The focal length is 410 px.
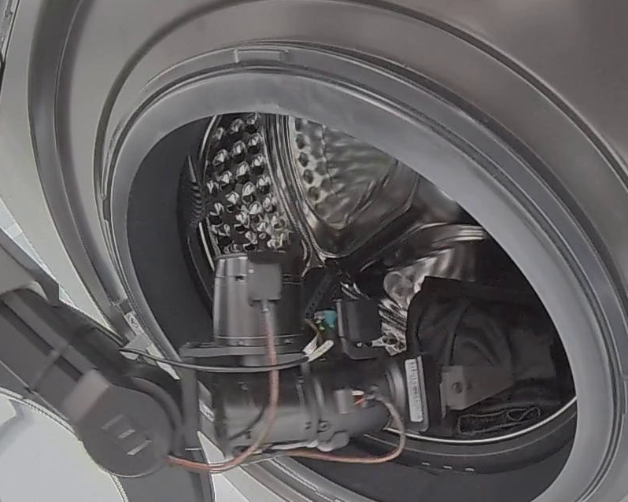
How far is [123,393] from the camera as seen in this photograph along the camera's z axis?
0.20 meters

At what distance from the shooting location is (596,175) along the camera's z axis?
0.09 meters

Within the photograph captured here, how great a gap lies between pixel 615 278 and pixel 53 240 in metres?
0.39

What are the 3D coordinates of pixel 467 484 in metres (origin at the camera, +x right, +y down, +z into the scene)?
(0.111, 0.167, 0.251)

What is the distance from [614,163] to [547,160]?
18 millimetres

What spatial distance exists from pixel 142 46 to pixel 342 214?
0.40 m

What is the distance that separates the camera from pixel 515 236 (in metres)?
0.11

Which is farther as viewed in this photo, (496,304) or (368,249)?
(368,249)

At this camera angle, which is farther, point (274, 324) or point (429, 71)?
point (274, 324)

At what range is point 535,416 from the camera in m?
0.26

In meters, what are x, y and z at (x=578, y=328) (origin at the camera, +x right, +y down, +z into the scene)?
(0.083, 0.022, 0.111)

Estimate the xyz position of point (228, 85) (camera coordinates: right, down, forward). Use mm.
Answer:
(-30, -58, 141)

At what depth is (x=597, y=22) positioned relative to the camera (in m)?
0.07

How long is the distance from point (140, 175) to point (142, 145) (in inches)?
0.97

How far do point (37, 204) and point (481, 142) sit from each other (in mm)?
338

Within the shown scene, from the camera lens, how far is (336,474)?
0.31 metres

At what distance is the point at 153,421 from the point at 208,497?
228 mm

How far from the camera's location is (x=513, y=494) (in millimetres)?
203

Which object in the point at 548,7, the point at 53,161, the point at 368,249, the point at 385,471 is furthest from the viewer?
the point at 368,249

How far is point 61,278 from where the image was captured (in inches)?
15.06

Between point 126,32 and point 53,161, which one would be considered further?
point 53,161

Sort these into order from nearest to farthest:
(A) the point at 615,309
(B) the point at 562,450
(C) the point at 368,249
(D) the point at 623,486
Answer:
(A) the point at 615,309 < (D) the point at 623,486 < (B) the point at 562,450 < (C) the point at 368,249

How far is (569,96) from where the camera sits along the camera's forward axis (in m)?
0.09
